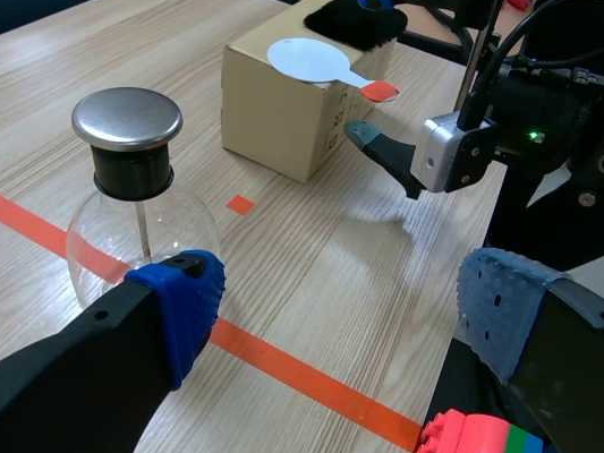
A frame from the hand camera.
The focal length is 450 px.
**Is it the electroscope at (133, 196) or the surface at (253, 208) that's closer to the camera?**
the electroscope at (133, 196)

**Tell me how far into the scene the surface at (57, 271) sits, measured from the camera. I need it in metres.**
0.325 metres

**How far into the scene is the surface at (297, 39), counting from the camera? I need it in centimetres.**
39.7 centimetres

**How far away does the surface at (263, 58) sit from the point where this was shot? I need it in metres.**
0.370 metres

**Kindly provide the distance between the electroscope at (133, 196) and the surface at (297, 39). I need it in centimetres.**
23.9 centimetres

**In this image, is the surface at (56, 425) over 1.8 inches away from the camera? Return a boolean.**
true

